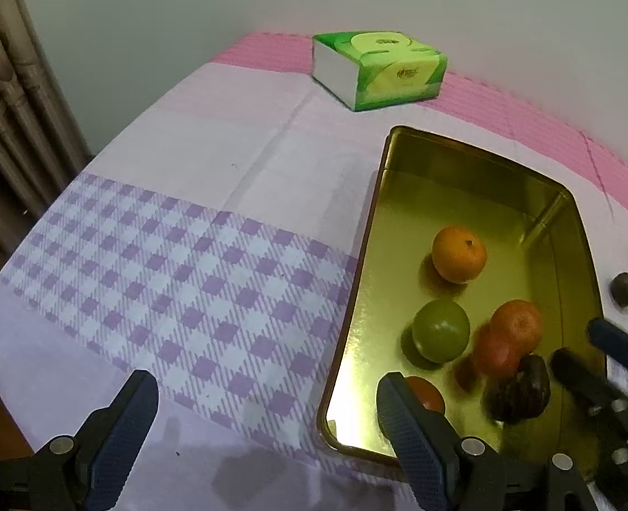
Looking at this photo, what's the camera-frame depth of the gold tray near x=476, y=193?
28.2 cm

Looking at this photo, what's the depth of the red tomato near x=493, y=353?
17.8 cm

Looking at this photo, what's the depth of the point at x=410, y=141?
26.3 cm

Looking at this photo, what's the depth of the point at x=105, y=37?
55.7 cm

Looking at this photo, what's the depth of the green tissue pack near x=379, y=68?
31.2 cm

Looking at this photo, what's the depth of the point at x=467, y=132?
35.0 cm

